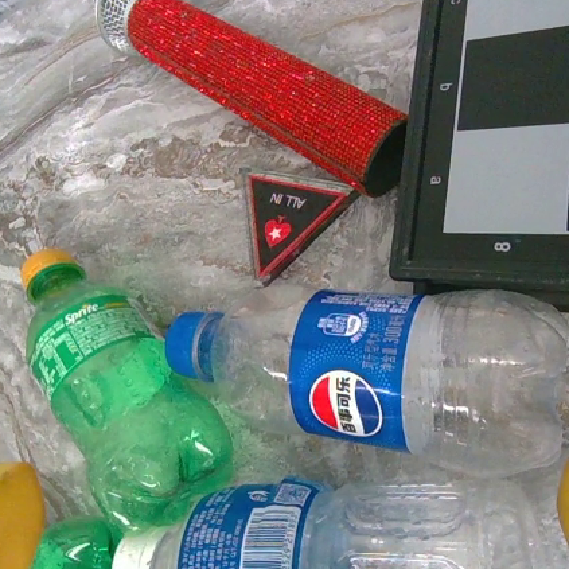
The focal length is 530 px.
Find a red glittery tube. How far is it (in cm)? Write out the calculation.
Position in the image: (256, 85)
Opposite edges: (233, 110), (270, 45)
Apparent size = sqrt((270 - 233)^2 + (110 - 45)^2) = 75 px
True size ≈ 3.6 cm
Depth = focal length * true size / apparent size = 530 * 3.6 / 75 = 25.4 cm
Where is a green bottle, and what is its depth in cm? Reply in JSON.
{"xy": [121, 400], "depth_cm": 22.0}
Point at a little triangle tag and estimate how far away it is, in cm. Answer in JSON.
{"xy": [288, 221], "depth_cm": 26.3}
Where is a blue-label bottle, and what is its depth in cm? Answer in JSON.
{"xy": [402, 374], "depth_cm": 16.6}
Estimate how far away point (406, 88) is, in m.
0.260
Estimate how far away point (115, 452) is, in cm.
20.9
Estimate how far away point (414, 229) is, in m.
0.197
